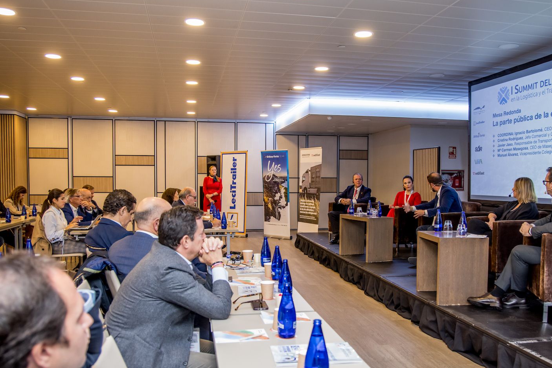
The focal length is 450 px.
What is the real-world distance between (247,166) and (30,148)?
5504 mm

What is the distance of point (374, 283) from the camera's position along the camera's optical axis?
18.2ft

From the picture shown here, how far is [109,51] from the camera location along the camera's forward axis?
5.88 meters

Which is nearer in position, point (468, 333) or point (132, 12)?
point (468, 333)

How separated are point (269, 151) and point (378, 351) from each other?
7.65 m

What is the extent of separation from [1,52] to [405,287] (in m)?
5.74

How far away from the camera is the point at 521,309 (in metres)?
4.07

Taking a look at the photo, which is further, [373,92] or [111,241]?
[373,92]

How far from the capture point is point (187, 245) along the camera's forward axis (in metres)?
2.27

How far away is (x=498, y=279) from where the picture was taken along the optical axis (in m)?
4.16

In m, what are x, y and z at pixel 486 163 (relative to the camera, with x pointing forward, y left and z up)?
(6.53, -3.07, 0.30)

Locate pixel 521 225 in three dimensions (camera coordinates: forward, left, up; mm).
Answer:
(4540, -2511, -424)

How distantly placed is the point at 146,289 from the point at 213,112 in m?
9.46

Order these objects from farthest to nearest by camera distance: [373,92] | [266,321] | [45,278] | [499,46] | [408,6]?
[373,92]
[499,46]
[408,6]
[266,321]
[45,278]

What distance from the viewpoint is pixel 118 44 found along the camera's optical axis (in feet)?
18.2

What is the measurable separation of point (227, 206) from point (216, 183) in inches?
29.5

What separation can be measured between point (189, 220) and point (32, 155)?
36.3 ft

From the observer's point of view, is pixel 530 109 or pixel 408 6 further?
pixel 530 109

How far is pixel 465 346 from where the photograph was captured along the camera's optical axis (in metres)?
3.63

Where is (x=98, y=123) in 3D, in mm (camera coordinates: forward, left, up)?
(12049, 4584, 1551)

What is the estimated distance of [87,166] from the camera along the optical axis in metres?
12.0

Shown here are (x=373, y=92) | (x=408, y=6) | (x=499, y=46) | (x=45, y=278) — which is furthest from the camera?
(x=373, y=92)

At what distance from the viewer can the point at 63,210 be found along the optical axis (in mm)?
6418
